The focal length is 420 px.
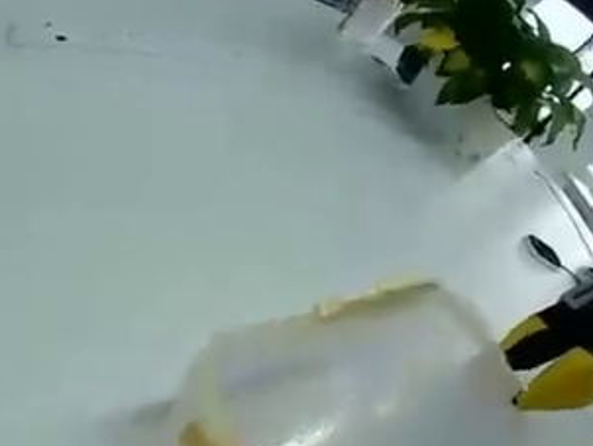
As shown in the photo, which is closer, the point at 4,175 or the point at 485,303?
the point at 4,175

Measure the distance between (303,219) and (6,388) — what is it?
0.234m

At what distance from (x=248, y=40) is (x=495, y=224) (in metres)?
0.449

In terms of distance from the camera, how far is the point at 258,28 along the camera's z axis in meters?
0.606

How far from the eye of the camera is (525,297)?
0.483 meters

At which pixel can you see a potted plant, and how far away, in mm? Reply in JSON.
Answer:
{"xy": [485, 42], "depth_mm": 551}

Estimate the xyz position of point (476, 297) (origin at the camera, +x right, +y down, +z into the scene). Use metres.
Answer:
(0.185, 0.071, 0.396)

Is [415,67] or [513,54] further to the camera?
[415,67]

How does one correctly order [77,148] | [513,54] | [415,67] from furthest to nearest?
1. [415,67]
2. [513,54]
3. [77,148]

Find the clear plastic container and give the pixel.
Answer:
(358, 423)

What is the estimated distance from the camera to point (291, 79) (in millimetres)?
510

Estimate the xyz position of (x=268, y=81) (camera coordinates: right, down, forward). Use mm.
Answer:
(-33, -167, 468)

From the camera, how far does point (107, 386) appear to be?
0.160m

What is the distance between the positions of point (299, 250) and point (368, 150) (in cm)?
23.2

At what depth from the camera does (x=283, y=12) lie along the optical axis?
773 mm

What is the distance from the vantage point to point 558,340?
215 millimetres

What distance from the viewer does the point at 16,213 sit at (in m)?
0.191

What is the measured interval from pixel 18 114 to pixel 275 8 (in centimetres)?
64.9

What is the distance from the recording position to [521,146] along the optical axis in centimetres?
148.0
